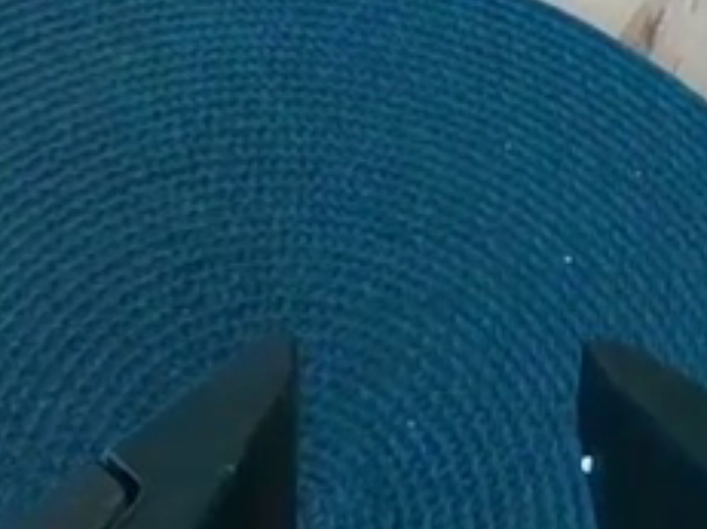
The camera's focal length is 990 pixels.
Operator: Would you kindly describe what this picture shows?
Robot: A blue woven mat with a few tiny pale specks on it fills most of the view, with dark gripper fingers at the bottom and a bit of a light, worn-looking surface in the top right corner.
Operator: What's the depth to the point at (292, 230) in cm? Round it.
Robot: Depth: 30 cm.
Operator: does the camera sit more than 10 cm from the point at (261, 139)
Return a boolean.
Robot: True
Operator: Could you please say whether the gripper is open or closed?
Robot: It is open.
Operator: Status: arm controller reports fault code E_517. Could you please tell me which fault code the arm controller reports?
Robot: E_517
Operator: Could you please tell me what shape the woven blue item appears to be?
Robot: It appears to be round, with a curved outer edge.
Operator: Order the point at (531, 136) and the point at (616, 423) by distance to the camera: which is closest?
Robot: The point at (616, 423) is closest.
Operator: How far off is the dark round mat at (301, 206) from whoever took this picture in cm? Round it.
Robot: 30 cm, roughly.
